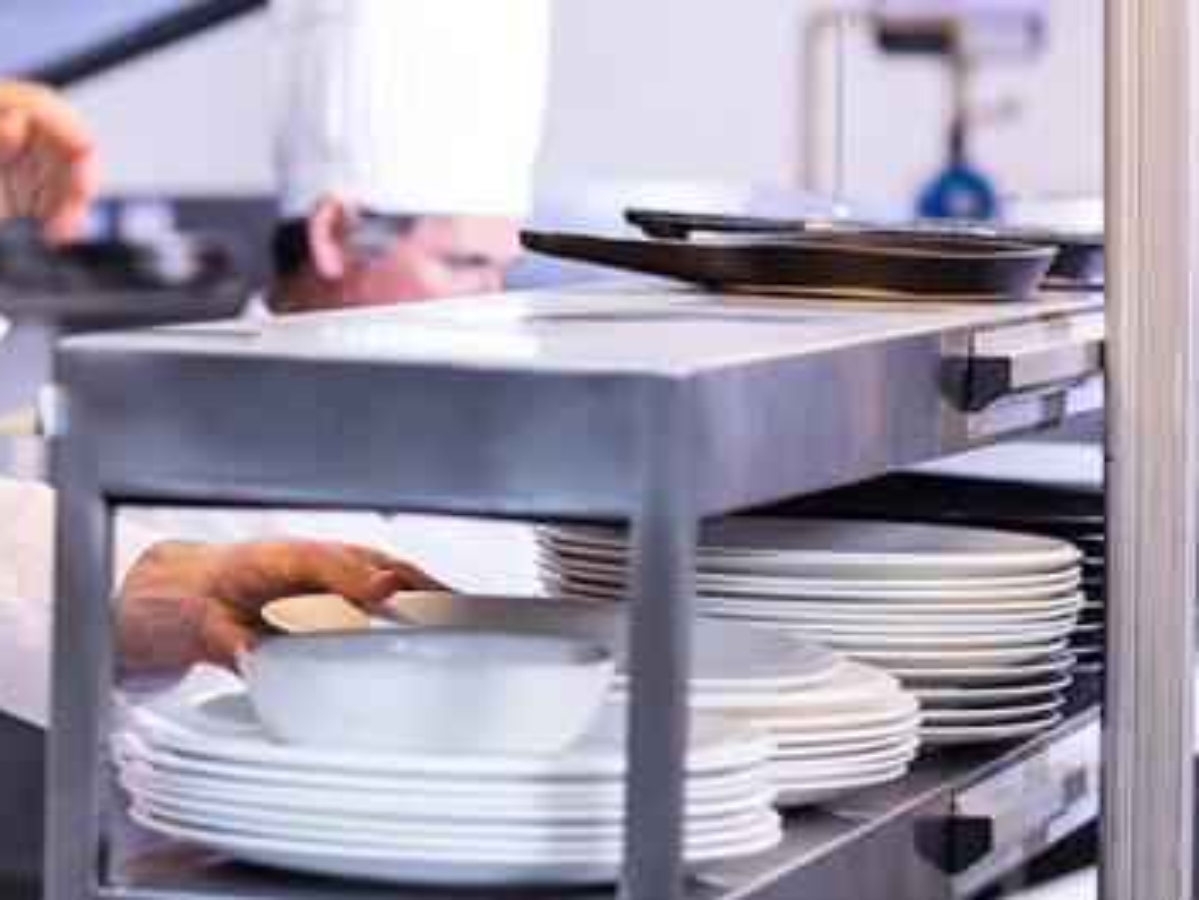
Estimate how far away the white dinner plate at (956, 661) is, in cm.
310.1
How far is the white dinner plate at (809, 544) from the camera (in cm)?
315.6
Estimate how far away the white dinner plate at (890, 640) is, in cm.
309.4
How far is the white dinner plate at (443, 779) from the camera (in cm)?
261.8
